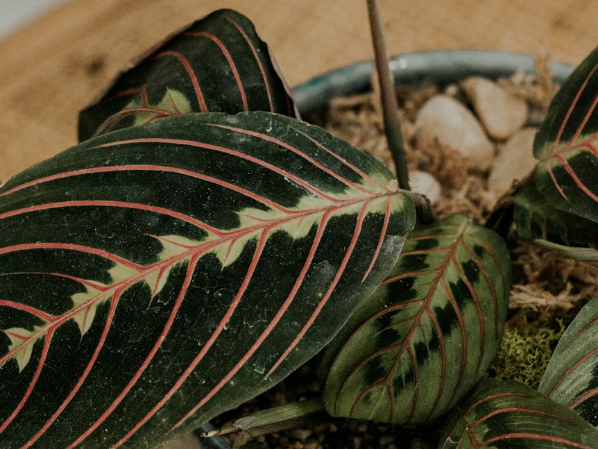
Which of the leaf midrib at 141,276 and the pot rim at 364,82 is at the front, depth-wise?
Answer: leaf midrib
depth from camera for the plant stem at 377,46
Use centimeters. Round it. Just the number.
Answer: 38
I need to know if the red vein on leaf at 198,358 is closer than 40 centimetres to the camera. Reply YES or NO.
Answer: YES
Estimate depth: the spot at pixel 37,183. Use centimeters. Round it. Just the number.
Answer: 33
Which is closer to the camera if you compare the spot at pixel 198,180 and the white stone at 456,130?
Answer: spot at pixel 198,180
